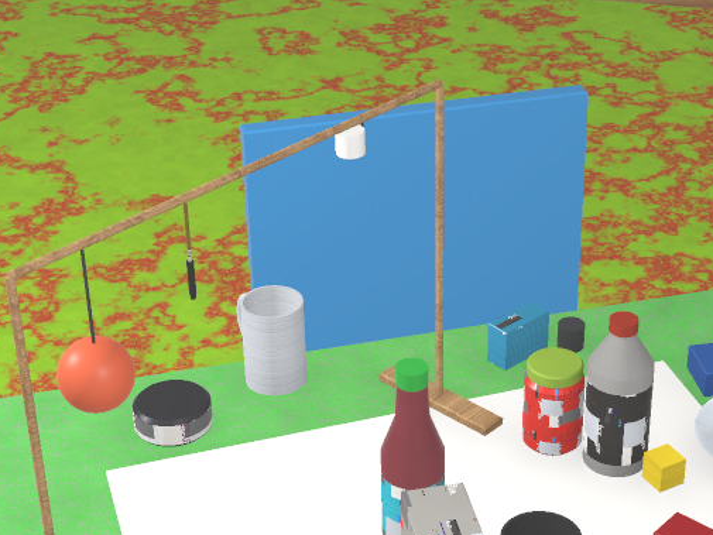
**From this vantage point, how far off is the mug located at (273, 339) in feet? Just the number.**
5.8

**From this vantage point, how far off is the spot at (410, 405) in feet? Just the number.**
4.7

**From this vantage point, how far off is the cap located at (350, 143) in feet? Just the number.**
5.0

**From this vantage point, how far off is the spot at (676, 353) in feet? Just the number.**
6.1

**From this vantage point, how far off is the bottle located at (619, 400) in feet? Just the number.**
5.3

